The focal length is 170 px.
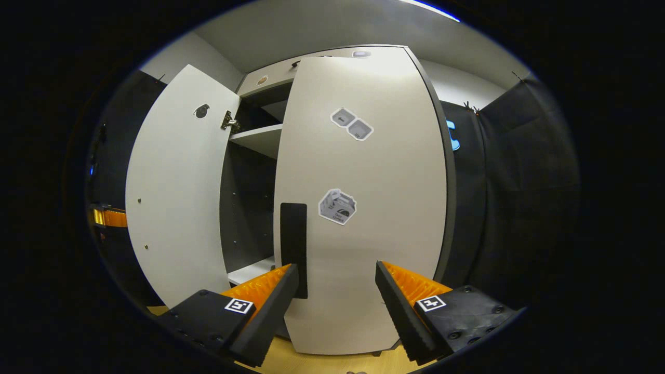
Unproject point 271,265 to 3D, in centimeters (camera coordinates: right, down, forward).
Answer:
(-20.2, 27.4, 46.3)

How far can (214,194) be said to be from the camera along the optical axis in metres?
0.343

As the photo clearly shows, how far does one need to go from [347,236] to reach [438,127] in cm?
24.7

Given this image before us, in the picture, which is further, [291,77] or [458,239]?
[458,239]

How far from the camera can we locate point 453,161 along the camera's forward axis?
20.7cm

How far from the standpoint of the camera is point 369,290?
0.215 m

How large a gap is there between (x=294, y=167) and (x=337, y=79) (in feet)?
0.718

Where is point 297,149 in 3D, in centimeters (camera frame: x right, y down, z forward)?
(-6.0, -7.8, 25.8)

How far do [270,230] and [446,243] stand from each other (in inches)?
23.11

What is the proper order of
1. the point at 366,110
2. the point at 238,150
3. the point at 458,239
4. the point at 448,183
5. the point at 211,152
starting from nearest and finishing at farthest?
the point at 448,183, the point at 366,110, the point at 211,152, the point at 238,150, the point at 458,239

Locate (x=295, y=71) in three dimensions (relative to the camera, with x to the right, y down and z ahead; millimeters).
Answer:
(-109, -380, 337)

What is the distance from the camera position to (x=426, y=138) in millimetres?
218

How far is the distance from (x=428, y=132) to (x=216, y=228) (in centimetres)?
51.8

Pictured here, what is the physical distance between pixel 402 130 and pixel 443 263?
24.9cm

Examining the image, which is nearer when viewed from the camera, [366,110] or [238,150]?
[366,110]

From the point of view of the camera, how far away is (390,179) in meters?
0.226

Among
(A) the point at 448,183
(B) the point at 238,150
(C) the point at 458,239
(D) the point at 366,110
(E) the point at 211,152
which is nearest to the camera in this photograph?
(A) the point at 448,183

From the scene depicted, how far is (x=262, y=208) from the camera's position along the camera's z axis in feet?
1.827

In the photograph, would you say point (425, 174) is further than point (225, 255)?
No

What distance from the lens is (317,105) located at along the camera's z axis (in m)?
0.260

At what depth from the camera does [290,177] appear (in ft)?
0.841

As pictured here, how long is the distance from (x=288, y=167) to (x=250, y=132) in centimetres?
23.4

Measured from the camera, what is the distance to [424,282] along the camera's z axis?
0.287ft
